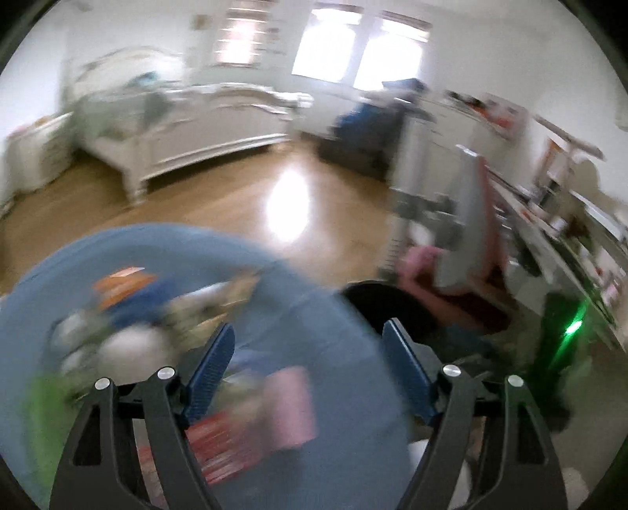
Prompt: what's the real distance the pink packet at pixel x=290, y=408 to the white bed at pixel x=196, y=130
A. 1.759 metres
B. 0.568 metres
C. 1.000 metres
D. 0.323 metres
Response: A.

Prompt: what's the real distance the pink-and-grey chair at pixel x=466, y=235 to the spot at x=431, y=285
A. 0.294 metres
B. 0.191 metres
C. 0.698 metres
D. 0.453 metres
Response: B.

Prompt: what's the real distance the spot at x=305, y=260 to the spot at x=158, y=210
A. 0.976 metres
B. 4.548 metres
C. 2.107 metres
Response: A.

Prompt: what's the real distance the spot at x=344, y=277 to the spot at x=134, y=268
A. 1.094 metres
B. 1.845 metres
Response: A.

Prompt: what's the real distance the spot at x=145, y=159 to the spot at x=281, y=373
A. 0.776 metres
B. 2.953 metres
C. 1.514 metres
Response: C.

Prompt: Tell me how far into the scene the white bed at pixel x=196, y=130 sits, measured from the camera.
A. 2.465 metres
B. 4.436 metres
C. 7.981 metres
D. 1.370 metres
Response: D.

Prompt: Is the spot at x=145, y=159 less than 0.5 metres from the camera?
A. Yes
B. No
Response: B.

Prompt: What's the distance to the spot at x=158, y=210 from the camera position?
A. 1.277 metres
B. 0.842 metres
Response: A.

